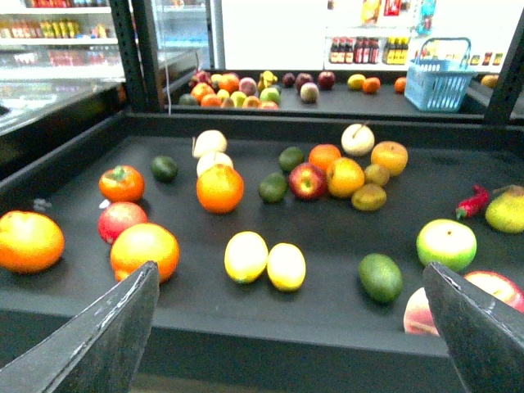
To stack the lemon on top of the dark green fruit at column 381, row 277, which way across the picture must the lemon be moved, right or left?
Answer: Right.
Would pulling the lemon toward the dark green fruit at column 381, row 277 mean dragging it to the left in the image?
Answer: No.
